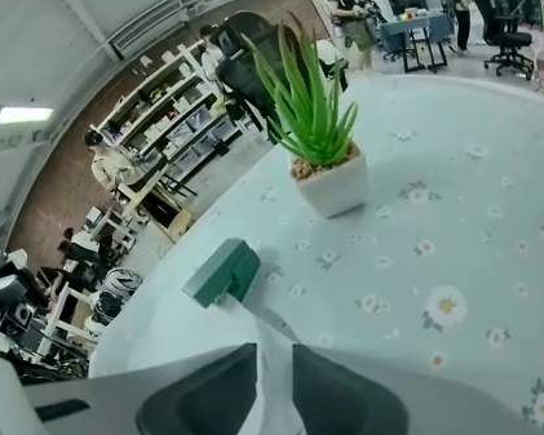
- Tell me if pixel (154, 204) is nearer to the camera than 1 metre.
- no
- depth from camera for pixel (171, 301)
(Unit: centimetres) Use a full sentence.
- From the lens, pixel (171, 301) is about 20.4 centimetres away.
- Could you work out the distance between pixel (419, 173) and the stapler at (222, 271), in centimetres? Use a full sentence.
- Taking depth into account, pixel (419, 173) and the stapler at (222, 271) are 17.6 centimetres apart.
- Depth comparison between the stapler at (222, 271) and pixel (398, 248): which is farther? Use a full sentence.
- Between the stapler at (222, 271) and pixel (398, 248), the one lying at greater depth is the stapler at (222, 271).
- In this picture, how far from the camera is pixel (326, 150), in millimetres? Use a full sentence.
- Measured from the camera, pixel (326, 150) is 120 millimetres away.
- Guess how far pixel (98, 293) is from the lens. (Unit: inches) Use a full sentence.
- The camera is separated from pixel (98, 293) by 66.5 inches.
